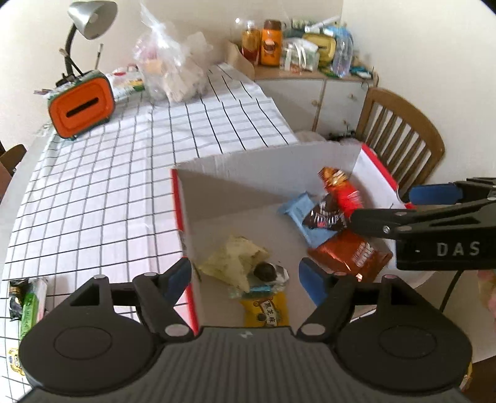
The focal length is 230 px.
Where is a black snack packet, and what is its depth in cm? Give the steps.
Pixel: (326, 214)
Edges: (314, 206), (339, 231)
Apparent size = sqrt((339 - 314)^2 + (231 - 206)^2) = 35 px
Actual size ≈ 4.7 cm
Depth = focal length * actual size / apparent size = 230 * 4.7 / 35 = 30.9 cm
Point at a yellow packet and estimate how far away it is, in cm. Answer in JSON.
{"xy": [269, 311], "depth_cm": 24.3}
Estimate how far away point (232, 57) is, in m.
0.786
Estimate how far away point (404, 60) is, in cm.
62.0
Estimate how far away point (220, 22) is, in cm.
73.5
